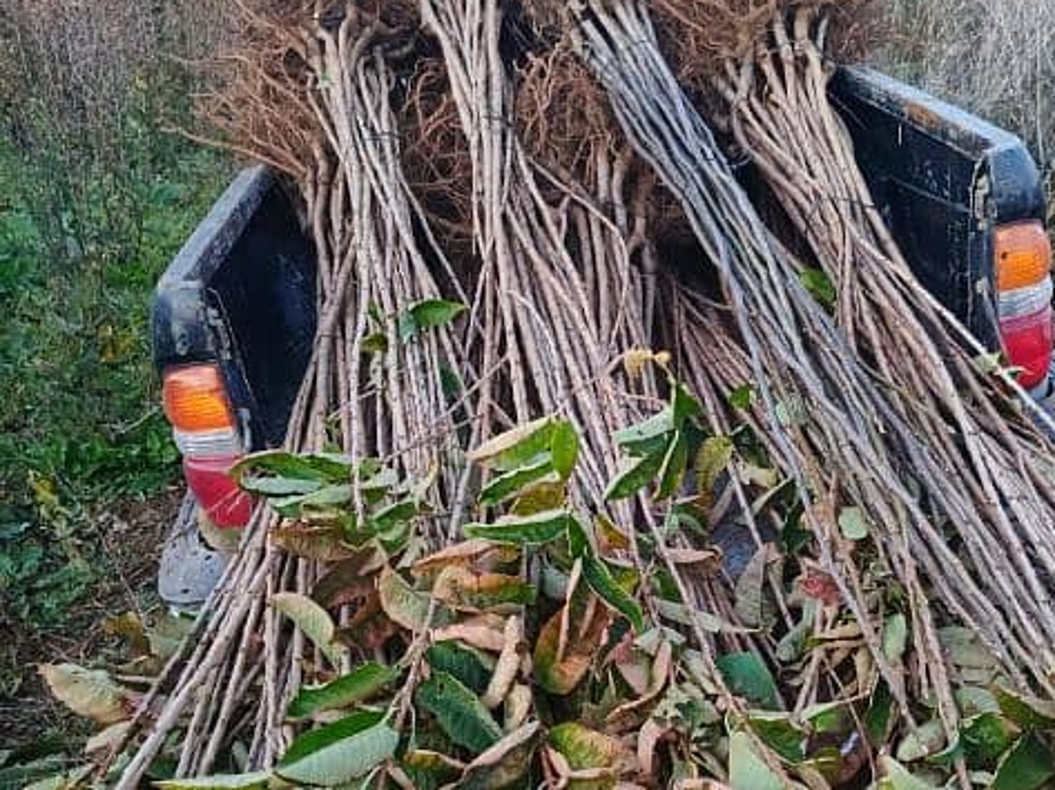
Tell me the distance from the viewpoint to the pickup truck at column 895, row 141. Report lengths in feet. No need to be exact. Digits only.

10

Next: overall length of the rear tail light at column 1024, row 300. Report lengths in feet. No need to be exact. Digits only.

1

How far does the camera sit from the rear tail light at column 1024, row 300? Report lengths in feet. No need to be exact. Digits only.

9

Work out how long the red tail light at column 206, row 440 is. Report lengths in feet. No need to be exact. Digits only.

1

